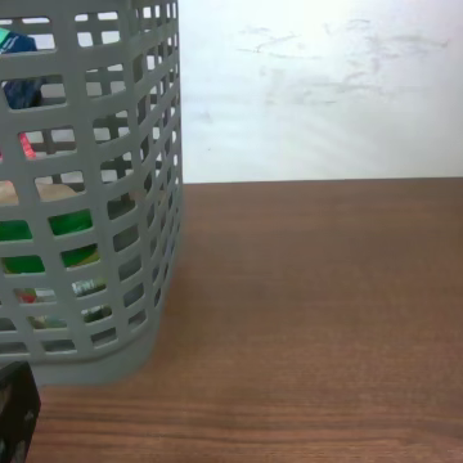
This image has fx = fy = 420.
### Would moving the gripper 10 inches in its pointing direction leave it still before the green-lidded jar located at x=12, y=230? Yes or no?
no

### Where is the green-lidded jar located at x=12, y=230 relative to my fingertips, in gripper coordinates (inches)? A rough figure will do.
left 6 inches, down 1 inch, forward 6 inches

